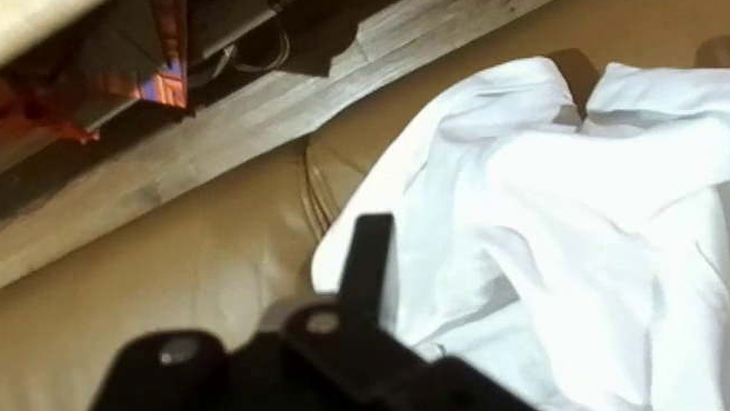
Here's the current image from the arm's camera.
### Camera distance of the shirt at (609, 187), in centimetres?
32.9 centimetres

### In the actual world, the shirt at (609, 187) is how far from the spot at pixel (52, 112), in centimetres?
79.1 centimetres

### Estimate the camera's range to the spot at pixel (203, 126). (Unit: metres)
1.132 metres

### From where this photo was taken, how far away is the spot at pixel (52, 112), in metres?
0.972 metres

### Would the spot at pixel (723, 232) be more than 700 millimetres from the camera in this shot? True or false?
False

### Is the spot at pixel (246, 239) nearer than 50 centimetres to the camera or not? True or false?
False

